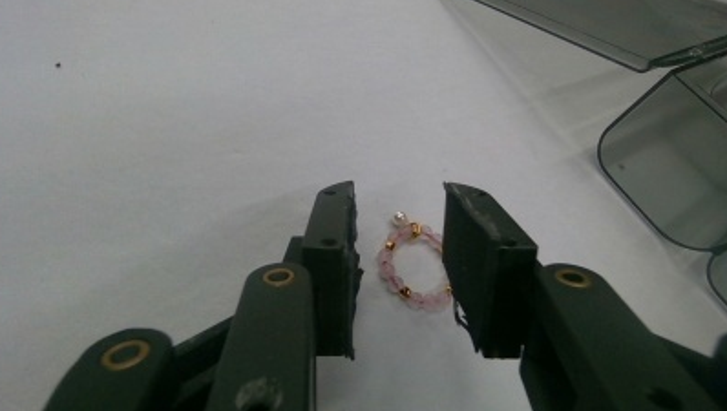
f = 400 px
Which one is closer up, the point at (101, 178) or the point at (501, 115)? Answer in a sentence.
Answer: I'd say the point at (101, 178).
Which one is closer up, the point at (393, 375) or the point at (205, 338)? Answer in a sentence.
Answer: I'd say the point at (205, 338).
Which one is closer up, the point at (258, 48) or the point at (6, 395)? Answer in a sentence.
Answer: I'd say the point at (6, 395).
